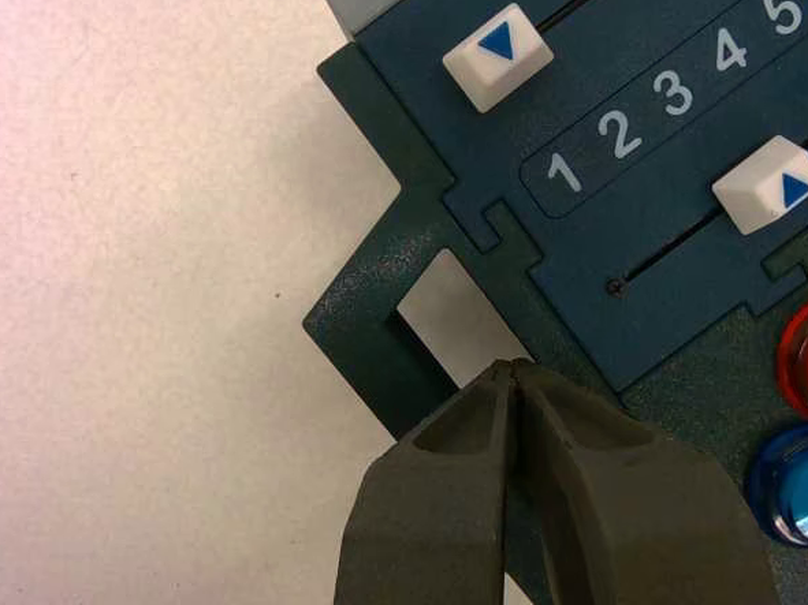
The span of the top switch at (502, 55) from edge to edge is 1.8cm.
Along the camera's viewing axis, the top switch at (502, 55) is 11.2cm out.
